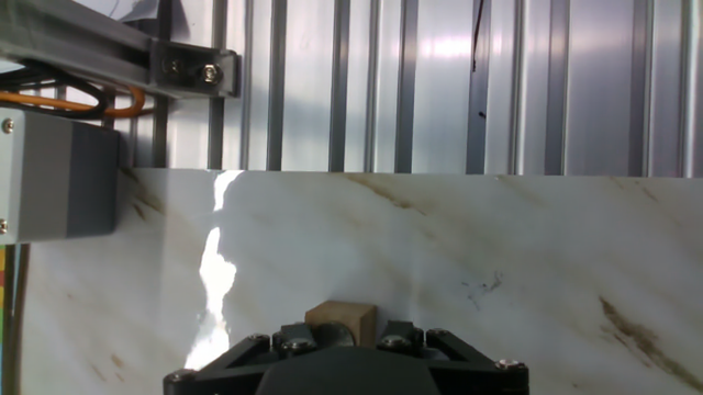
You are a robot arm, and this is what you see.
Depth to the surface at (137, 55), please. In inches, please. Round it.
That's 11 in.
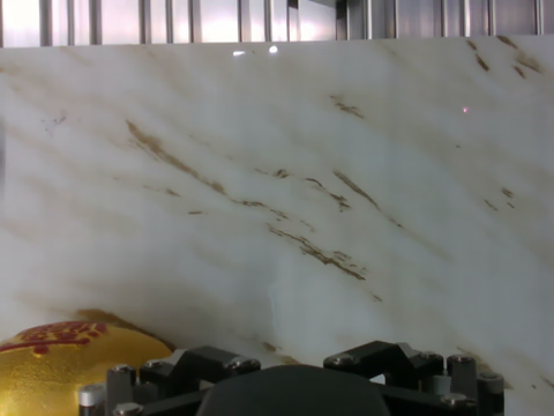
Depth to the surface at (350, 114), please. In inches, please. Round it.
That's 17 in.
